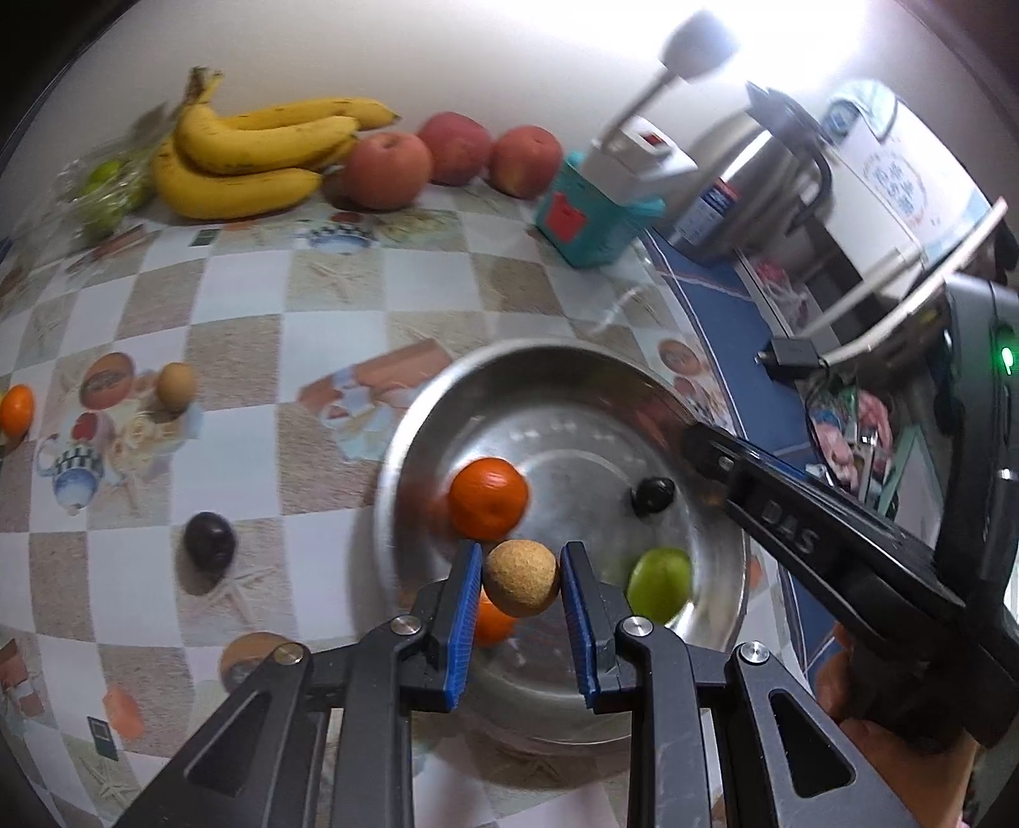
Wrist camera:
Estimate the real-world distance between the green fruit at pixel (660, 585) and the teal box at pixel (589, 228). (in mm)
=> 268
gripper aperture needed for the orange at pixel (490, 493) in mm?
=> 40
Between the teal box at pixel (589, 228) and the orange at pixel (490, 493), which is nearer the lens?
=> orange
